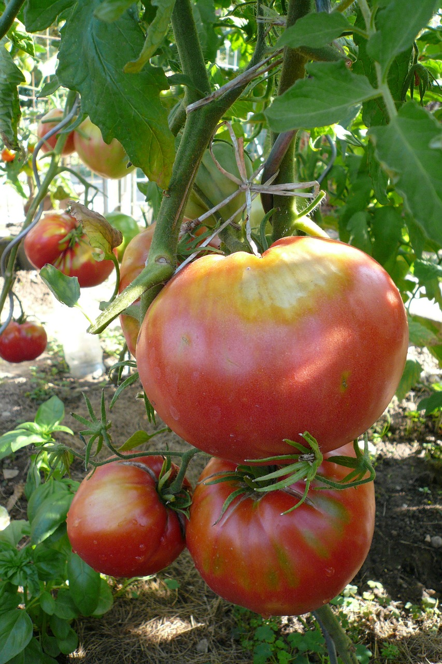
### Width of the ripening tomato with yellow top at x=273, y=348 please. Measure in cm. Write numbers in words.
Fourteen centimetres

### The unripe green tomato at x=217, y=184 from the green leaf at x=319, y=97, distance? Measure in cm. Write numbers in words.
Nineteen centimetres

